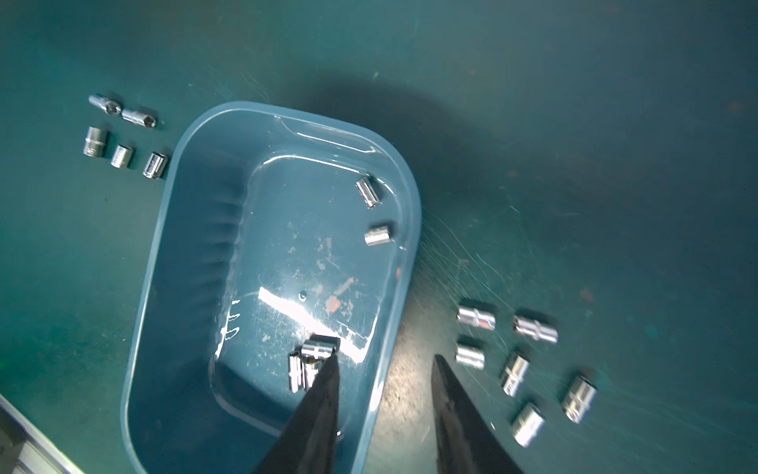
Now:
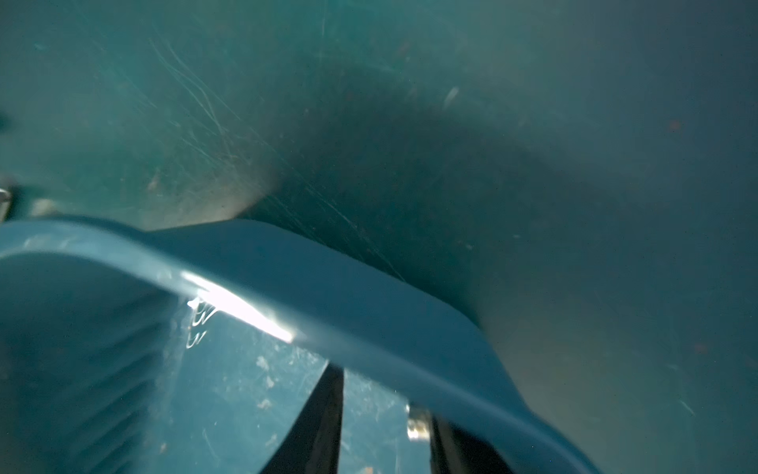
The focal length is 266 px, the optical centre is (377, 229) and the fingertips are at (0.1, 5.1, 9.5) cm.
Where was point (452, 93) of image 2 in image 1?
[376, 74]
